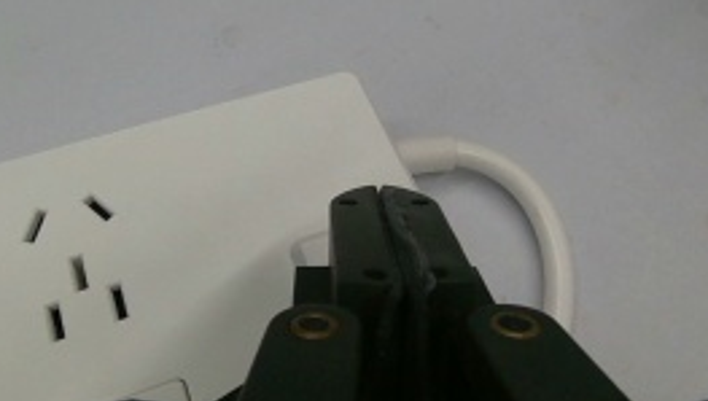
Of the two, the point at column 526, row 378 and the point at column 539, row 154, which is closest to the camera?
the point at column 526, row 378
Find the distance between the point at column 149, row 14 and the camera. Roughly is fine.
roughly 19 cm
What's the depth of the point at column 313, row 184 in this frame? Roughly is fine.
roughly 13 cm
